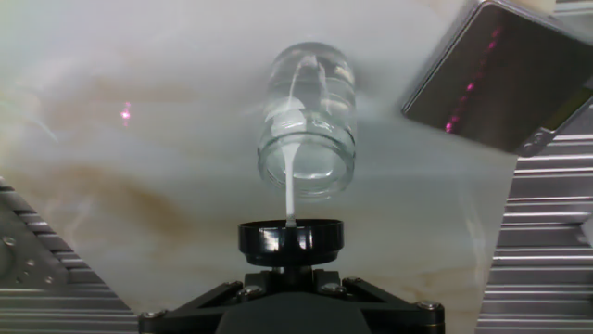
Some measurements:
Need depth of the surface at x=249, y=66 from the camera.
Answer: 323 millimeters.
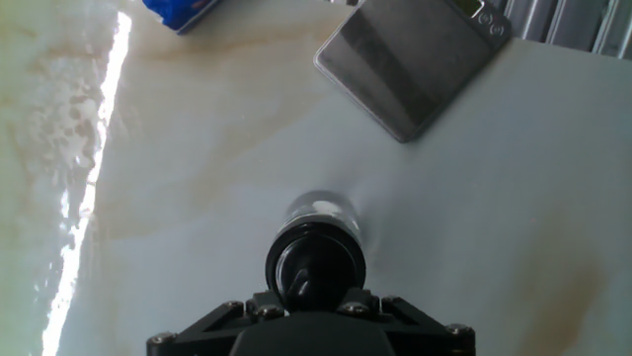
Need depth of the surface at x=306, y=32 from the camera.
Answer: 371 millimeters.
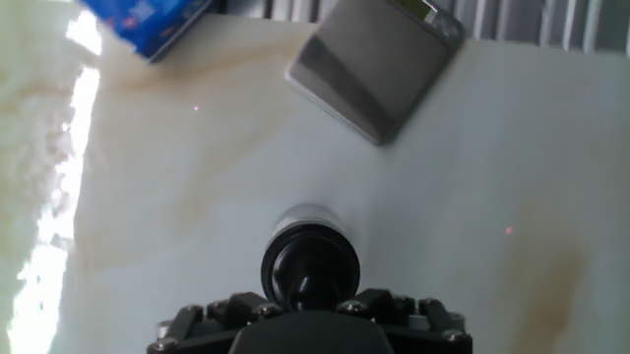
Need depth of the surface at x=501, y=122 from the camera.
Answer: 394 millimeters.
